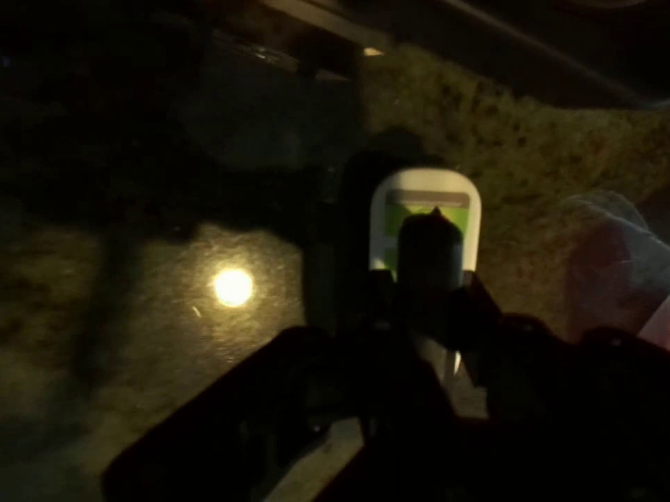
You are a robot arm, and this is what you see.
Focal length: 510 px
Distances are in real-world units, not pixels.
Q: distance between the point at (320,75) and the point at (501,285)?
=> Around 13.4 cm.
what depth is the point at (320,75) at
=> 17.6 cm, roughly.
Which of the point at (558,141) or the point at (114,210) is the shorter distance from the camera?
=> The point at (114,210) is closer to the camera.
